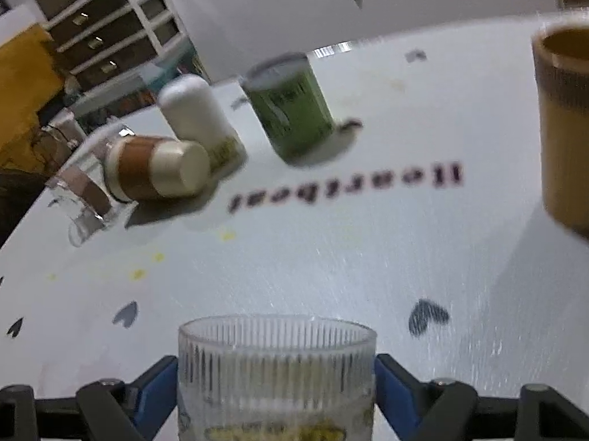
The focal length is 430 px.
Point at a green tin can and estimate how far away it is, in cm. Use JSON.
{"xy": [281, 88], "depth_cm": 36.2}
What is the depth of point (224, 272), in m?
0.33
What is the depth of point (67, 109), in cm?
121.5
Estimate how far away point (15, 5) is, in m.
1.14
